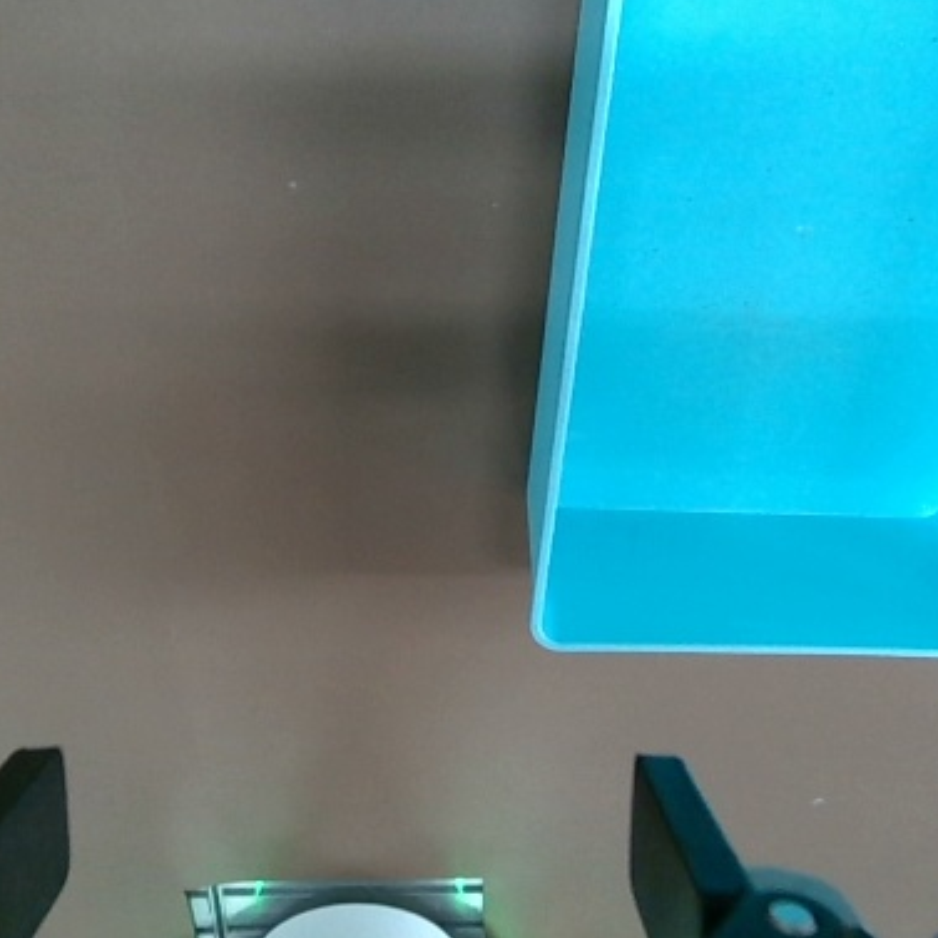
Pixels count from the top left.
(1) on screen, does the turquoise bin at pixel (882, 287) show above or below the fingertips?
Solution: Above.
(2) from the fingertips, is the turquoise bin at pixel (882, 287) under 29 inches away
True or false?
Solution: True.
